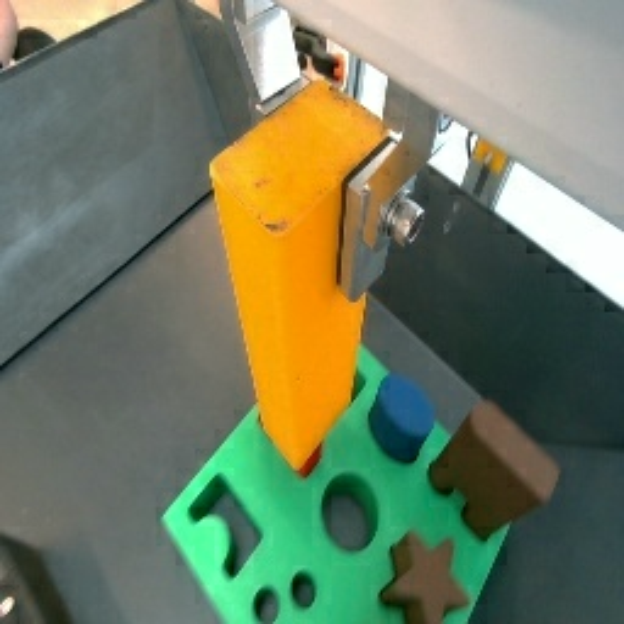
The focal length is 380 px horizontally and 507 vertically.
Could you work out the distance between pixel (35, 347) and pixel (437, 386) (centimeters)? ~48.9 centimeters
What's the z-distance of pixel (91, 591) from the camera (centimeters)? The depth is 35.2 centimeters.
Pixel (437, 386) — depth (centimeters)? Maybe 45.3 centimeters.
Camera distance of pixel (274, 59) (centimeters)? About 13.0 centimeters from the camera.
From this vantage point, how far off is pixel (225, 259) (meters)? Somewhere near 0.526 meters.
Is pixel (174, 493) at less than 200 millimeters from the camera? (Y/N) N.
